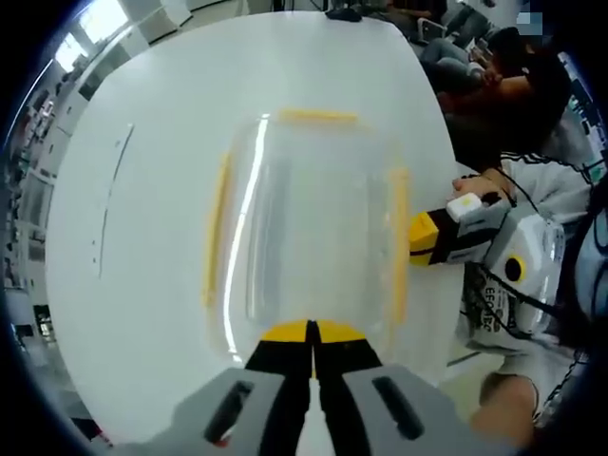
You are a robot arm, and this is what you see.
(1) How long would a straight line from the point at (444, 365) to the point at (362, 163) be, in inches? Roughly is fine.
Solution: Approx. 11 in.
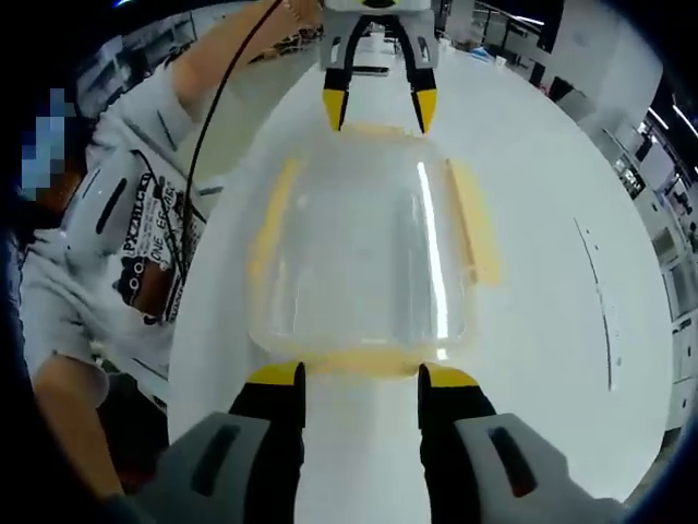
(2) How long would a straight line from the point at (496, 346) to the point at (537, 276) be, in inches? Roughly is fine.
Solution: Approx. 4 in.
